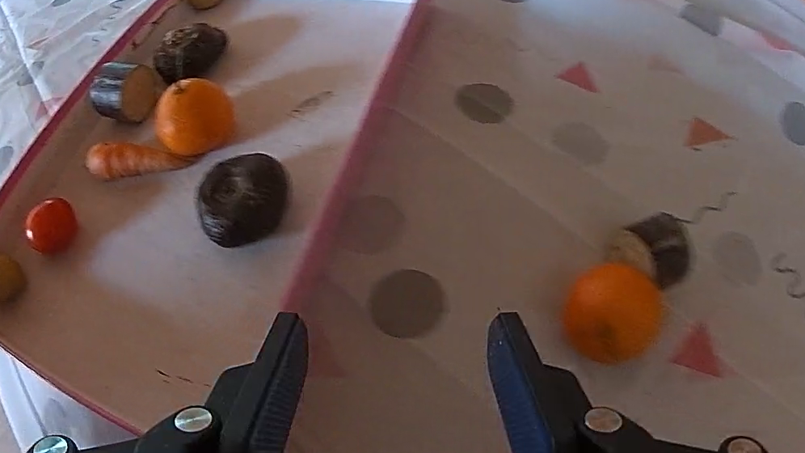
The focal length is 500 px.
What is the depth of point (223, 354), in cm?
18.7
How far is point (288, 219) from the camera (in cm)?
22.4
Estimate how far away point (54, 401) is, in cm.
18.1
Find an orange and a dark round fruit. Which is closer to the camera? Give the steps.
Orange: at (611, 315), depth ≈ 16.3 cm
Dark round fruit: at (243, 194), depth ≈ 20.5 cm
Compare the depths: 16.3 < 20.5
Answer: orange
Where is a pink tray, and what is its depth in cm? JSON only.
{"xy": [131, 319], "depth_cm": 19.7}
